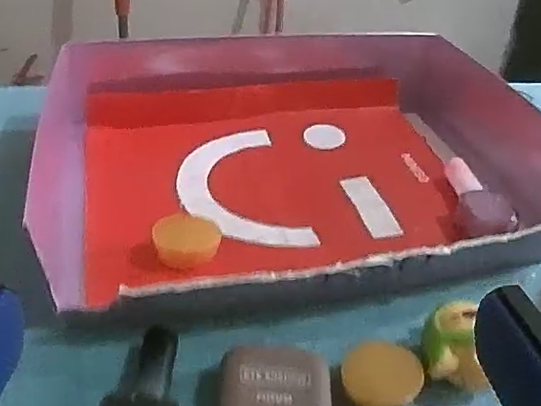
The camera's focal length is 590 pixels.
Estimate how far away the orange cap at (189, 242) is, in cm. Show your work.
Real size ≈ 3.6 cm
Opposite edges: (151, 242), (220, 242)
Apparent size = 220 − 151 = 69 px
Depth = focal length × real size ÷ apparent size = 590 × 3.6 ÷ 69 = 30.8 cm
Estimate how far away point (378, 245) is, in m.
0.337
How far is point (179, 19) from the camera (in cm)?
142.0
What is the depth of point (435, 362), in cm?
23.7
